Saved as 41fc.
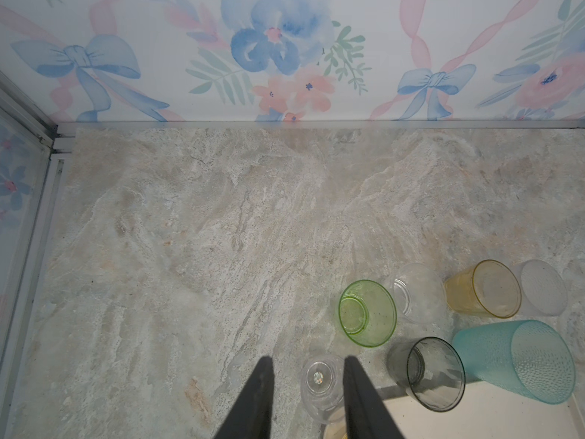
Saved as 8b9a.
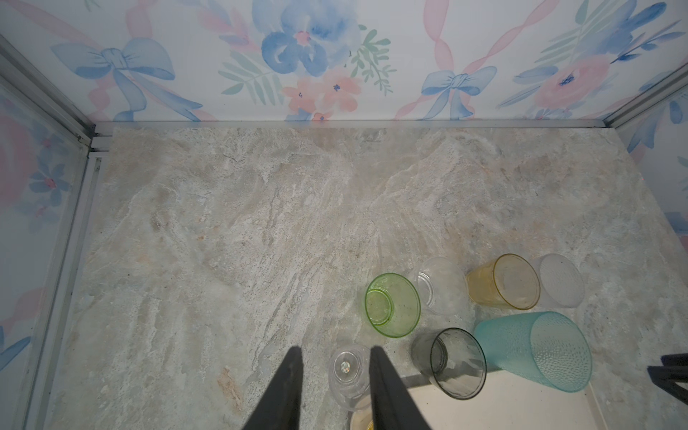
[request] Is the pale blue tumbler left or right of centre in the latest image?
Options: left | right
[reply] right
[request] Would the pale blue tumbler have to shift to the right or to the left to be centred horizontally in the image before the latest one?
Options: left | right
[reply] left
